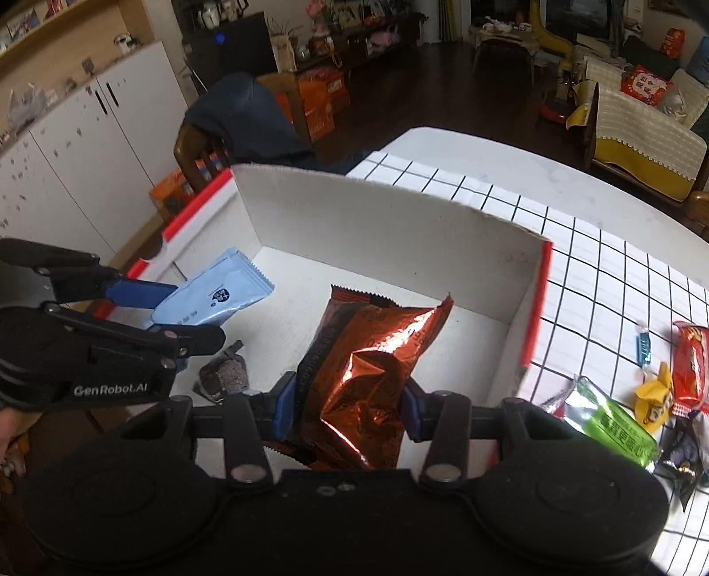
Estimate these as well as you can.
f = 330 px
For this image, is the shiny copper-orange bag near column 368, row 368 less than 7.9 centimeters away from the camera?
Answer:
nope
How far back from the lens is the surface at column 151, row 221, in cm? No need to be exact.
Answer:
154
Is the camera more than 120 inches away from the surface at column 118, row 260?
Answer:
nope
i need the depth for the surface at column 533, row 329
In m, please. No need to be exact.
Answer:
0.15
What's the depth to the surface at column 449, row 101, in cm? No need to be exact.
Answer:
199
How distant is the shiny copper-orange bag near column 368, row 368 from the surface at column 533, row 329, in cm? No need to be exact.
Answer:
9
